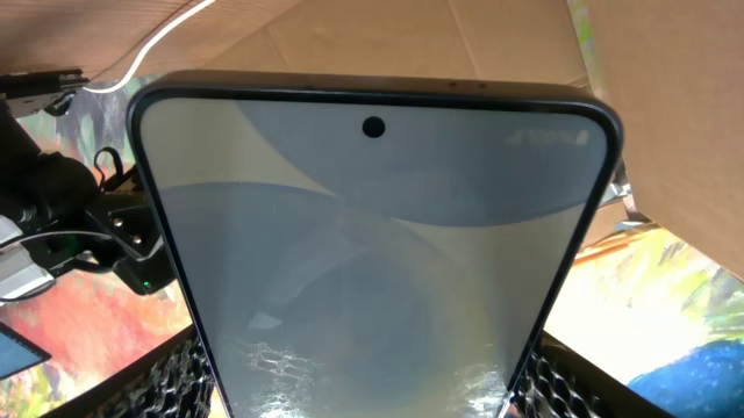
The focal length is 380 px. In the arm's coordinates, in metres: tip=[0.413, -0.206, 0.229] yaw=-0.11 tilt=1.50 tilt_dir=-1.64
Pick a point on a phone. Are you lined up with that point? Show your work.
Phone: at (376, 203)
Where the gripper would land if it went straight down: (369, 343)
Gap right in the image ~ 0.021 m
Gap up in the image ~ 0.014 m
Image right, in the arm's axes = (cos(yaw), sin(yaw)) = (cos(-0.11), sin(-0.11)) = (0.994, -0.110)
Image up, in the arm's axes = (-sin(yaw), cos(yaw)) = (0.110, 0.994)
Move = gap right * image right + gap up * image up = 0.021 * (0.994, -0.110) + 0.014 * (0.110, 0.994) = (0.022, 0.012) m
Target = tip + move = (0.413, -0.206) + (0.022, 0.012) = (0.435, -0.194) m
Length of the move = sqrt(0.022**2 + 0.012**2) = 0.025 m
Lined up (within 0.02 m)? 0.025 >= 0.02, so no
